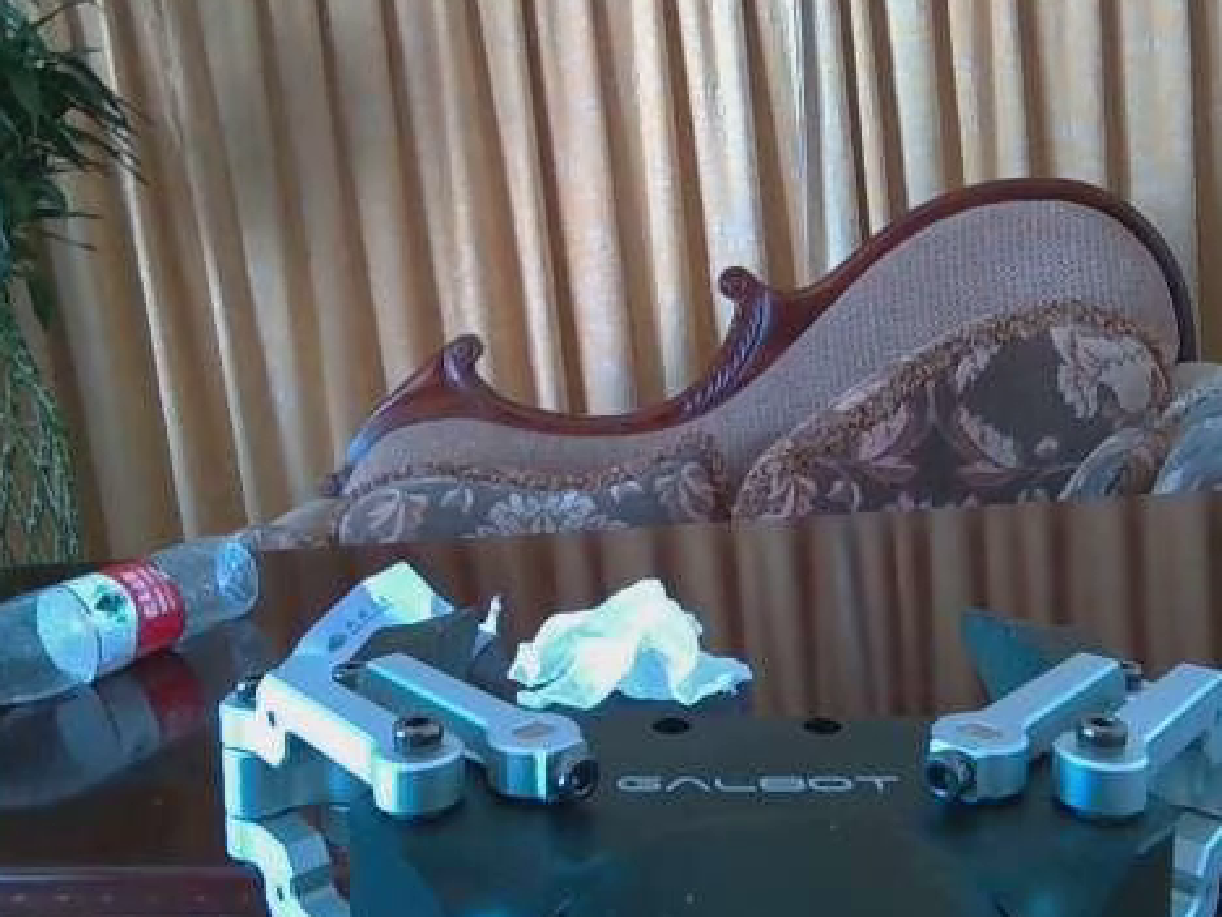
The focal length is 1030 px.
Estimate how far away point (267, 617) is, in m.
0.697
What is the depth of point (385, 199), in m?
2.614
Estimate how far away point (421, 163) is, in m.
2.583
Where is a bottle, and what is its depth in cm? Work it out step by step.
Position in the image: (48, 641)
Edge pixels: (56, 583), (88, 682)
Size in pixels = √((88 - 56)² + (682 - 583)²) = 104 px
Actual size ≈ 6.2 cm
Depth = focal length × actual size / size in pixels = 1030 × 6.2 / 104 = 61.4 cm
